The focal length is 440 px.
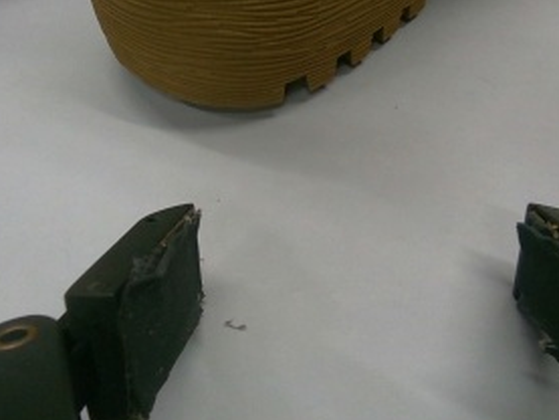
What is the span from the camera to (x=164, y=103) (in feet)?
0.473

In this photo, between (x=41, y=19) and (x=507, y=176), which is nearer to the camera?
(x=507, y=176)

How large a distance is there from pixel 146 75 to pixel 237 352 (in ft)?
0.276

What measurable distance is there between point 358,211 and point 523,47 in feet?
0.302

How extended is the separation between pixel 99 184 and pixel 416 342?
9.4cm

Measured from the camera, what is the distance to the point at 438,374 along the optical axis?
9.1 cm

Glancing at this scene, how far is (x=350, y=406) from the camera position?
0.293 ft

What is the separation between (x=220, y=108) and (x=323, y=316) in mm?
75

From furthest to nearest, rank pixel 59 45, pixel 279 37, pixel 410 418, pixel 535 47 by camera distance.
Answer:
pixel 59 45
pixel 535 47
pixel 279 37
pixel 410 418

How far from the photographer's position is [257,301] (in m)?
0.104

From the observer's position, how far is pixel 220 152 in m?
0.131

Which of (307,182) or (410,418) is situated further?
(307,182)

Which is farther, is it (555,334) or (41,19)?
(41,19)

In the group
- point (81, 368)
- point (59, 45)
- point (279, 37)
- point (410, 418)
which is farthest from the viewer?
point (59, 45)

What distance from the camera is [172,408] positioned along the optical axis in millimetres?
93

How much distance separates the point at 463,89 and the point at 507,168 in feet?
0.110

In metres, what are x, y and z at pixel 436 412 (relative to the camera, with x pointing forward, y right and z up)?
(0.087, 0.032, -0.041)

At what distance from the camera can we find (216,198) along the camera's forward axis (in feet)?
0.399

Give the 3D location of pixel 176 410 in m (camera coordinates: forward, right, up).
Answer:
(0.093, -0.021, -0.041)

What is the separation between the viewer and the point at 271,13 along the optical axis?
0.362ft

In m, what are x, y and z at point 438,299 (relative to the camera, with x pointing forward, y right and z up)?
(0.100, 0.037, -0.021)

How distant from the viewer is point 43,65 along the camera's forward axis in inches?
6.30

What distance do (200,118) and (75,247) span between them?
5.2 cm
